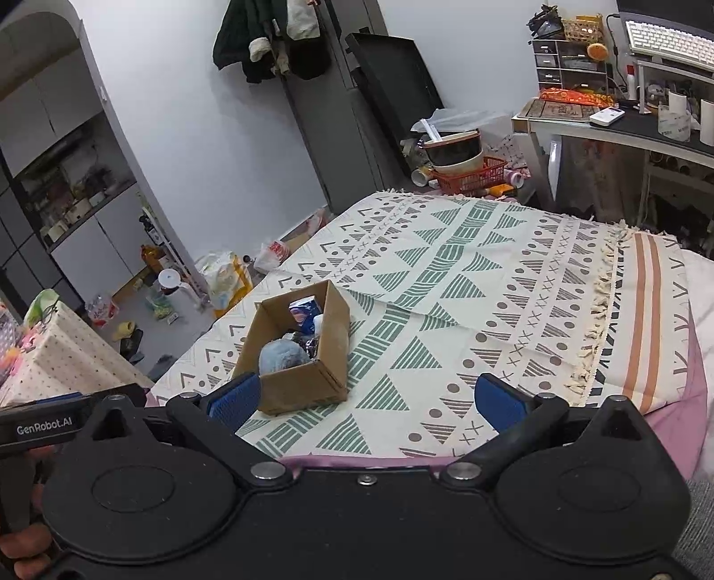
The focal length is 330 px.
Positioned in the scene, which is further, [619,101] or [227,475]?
[619,101]

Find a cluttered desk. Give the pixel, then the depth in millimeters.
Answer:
[625, 130], 457 millimeters

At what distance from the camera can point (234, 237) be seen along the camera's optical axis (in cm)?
161.5

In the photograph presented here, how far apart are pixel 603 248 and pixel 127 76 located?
1.801 m

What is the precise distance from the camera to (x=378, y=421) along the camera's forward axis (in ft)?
1.417

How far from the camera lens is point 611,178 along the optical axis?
28.90 inches

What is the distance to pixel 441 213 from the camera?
0.800 m

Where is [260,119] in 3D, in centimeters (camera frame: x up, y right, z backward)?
(92.7, -56.4, -153.6)

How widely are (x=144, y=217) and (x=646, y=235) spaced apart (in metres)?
2.107

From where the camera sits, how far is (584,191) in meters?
0.882

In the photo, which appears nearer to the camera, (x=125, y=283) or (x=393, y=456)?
(x=393, y=456)

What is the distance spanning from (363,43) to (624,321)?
1.021m

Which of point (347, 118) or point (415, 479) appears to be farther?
point (347, 118)

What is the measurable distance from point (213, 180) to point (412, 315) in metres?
1.357

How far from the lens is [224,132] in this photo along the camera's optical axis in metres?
1.416

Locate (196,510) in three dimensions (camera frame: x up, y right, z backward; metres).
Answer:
(-0.035, -0.028, -0.041)

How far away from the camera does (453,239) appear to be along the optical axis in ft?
2.316

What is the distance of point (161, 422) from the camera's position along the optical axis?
7.3cm
